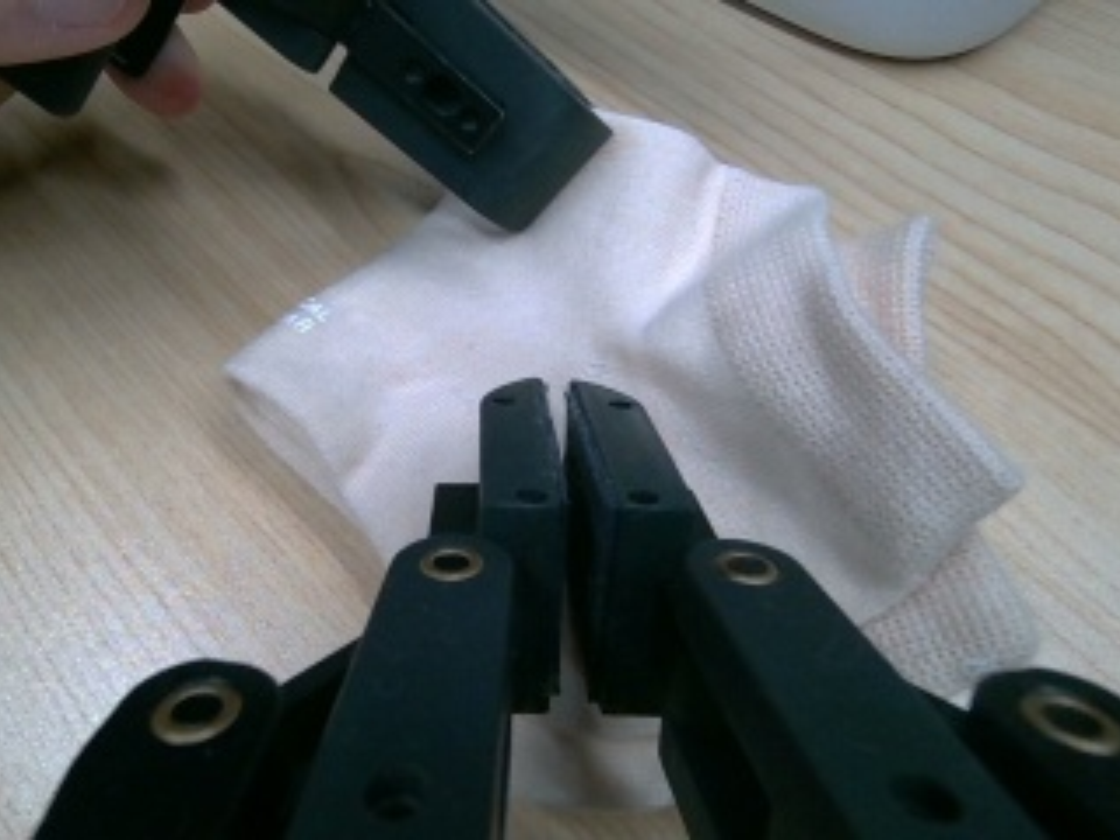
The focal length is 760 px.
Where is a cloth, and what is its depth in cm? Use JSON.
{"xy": [680, 292], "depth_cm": 10.3}
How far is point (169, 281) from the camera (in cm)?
14.4
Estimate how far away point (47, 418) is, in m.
0.131
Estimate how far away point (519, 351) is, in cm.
10.5
